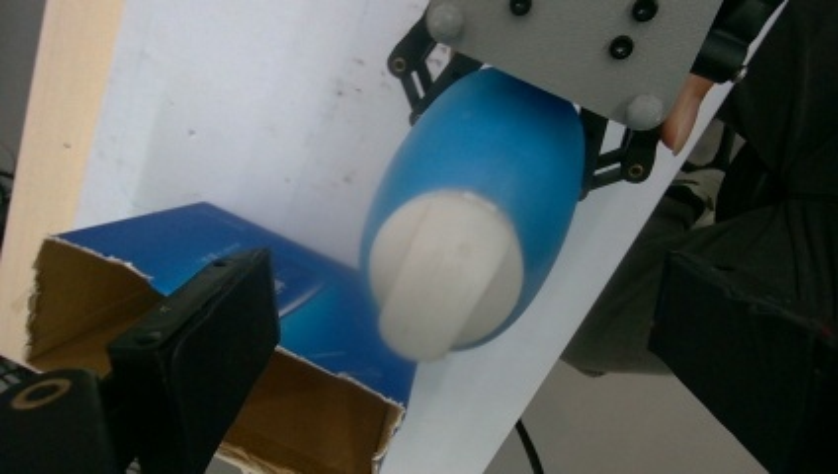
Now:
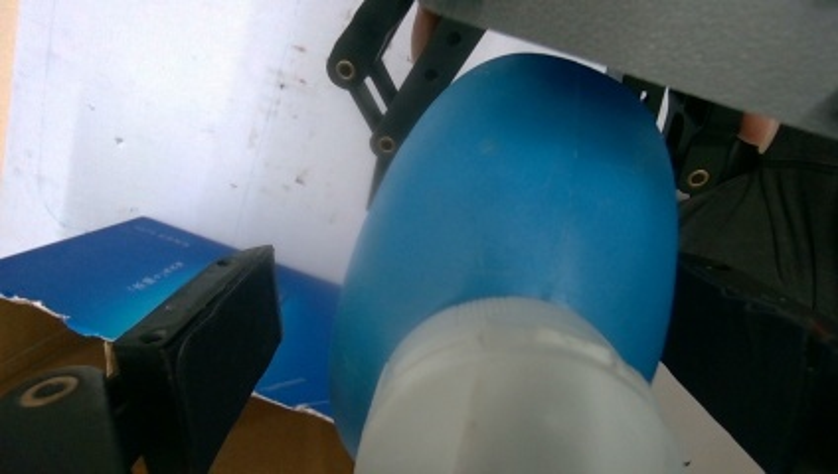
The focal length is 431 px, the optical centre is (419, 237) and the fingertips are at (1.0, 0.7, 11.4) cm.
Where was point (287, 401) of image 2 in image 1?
[331, 369]
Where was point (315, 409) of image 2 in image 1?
[353, 378]
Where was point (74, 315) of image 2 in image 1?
[157, 276]
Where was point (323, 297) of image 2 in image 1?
[358, 286]
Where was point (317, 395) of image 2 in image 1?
[354, 368]
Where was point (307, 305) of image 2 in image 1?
[341, 290]
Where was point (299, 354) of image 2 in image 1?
[338, 329]
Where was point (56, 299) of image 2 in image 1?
[141, 262]
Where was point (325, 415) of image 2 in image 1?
[362, 384]
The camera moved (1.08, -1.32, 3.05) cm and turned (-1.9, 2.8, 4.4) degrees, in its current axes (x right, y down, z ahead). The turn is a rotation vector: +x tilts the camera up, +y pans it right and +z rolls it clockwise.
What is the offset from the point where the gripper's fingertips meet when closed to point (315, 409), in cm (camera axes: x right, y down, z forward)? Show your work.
Same point in image 1: (353, 378)
Lens distortion: small
Corrected for the turn = (353, 378) rotated by (1.9, -2.8, -4.4) degrees = (343, 369)
Parallax in y = 369 - 409 = -40 px
Pixels from centre = 369 - 237 = 132 px
Depth = (focal length * move down - pixels from centre * move ahead) / parallax = (431 * (-1.32) - 132 * 3.05) / (-40) = (-568.92 - 402.6) / (-40) = -971.52 / (-40) = 24.3 cm
Right of the camera = (x - centre x) * depth / focal length = (315 - 419) * 24.3 / 431 = -5.9 cm
Down from the camera = (y - centre y) * depth / focal length = (409 - 237) * 24.3 / 431 = 9.7 cm
From the fingertips = (right, down, depth) - fingertips = (-5.9, 9.7, 24.3) - (1.0, 0.7, 11.4) = (-6.9, 9.0, 12.9) cm
Would closing now pinch that exact spot? no
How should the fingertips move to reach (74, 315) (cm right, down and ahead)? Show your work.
Same point in image 1: (157, 276)
Lens distortion: small
Corrected for the turn = (157, 276) rotated by (1.9, -2.8, -4.4) degrees = (132, 284)
Parallax in x = 132 - 74 = 58 px
Pixels from centre = 132 - 419 = -287 px
Depth = (focal length * move right - pixels from centre * move ahead) / parallax = (431 * 1.08 - (-287) * 3.05) / 58 = (465.48 - (-875.35)) / 58 = 1340.83 / 58 = 23.1 cm
Right of the camera: about -18.8 cm
Down from the camera: about 4.2 cm
From the fingertips = (right, down, depth) - fingertips = (-18.8, 4.2, 23.1) - (1.0, 0.7, 11.4) = (-19.8, 3.5, 11.7) cm
Would closing now pinch that exact spot? no
